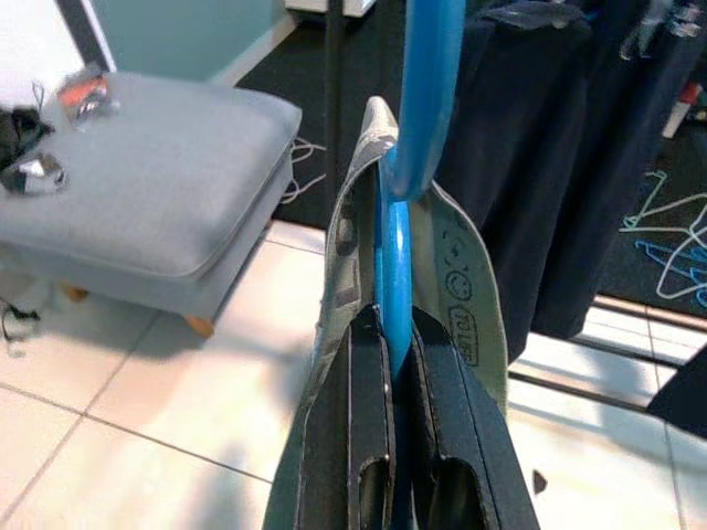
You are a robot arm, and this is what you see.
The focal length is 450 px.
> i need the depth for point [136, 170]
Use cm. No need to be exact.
81 centimeters
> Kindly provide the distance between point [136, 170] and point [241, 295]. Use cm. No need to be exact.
38 centimeters
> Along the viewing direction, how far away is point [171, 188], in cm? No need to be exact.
78 centimeters
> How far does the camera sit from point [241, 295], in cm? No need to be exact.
107 centimeters
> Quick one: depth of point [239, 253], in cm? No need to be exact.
90 centimeters
